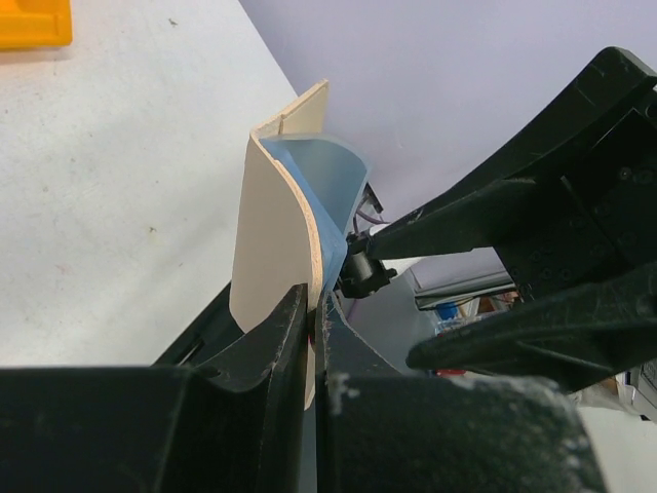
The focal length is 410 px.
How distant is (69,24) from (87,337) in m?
0.306

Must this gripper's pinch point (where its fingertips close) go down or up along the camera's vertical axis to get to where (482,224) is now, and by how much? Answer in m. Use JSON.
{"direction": "up", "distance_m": 0.029}

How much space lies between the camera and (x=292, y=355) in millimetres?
85

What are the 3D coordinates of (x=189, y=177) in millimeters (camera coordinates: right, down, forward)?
(-172, -93, 505)

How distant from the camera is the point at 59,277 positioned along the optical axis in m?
0.363

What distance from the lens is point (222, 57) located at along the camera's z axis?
2.011 feet

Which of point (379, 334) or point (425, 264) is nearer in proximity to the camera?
point (379, 334)

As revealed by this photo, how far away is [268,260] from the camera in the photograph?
0.164m

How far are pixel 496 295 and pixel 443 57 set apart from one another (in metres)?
0.462

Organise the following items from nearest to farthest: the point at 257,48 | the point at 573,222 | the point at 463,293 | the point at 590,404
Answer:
the point at 573,222
the point at 257,48
the point at 463,293
the point at 590,404

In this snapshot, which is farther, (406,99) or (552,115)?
(406,99)

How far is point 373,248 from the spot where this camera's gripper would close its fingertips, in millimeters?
40

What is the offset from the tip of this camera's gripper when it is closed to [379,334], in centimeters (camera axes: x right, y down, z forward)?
(10.1, 13.3, 58.2)

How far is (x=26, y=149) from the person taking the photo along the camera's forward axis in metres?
0.371

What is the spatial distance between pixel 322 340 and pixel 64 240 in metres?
0.373

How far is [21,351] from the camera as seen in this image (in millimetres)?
327

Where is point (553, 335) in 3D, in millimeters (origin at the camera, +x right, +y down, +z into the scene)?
(77, 29, 136)

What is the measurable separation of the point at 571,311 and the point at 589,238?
0.170 feet

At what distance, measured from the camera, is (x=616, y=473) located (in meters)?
1.974

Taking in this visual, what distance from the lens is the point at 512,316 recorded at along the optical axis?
5.48 inches

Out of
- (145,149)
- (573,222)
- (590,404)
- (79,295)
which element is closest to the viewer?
(573,222)

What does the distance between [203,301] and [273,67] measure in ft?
1.482

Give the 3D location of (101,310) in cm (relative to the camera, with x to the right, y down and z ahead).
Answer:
(-21.5, 5.7, 38.2)

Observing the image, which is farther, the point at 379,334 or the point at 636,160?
the point at 379,334

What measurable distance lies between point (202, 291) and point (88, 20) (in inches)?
13.28

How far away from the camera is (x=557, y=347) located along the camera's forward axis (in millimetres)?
152

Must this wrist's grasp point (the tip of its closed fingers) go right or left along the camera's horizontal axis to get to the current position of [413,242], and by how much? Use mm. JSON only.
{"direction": "right", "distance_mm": 43}
